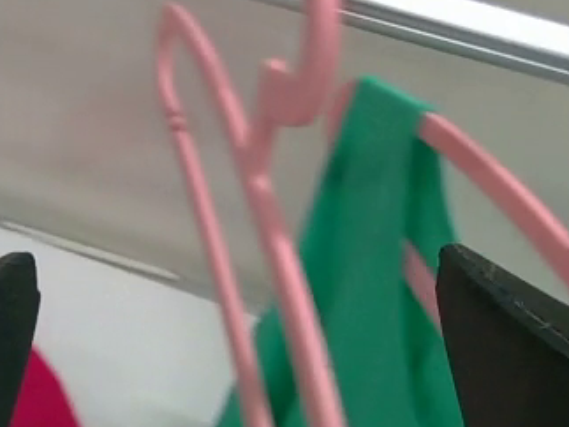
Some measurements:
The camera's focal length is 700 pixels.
Seen from the camera, point (557, 101) lies at a depth of 61 cm.
From the viewpoint of this photo, point (258, 292) is 89 cm away.
Seen from the camera, point (266, 313) lies at a depth of 54 cm.
From the lens, point (472, 276) is about 13 cm away.
The distance separating point (118, 202) and point (258, 292) is roughly 21 cm.
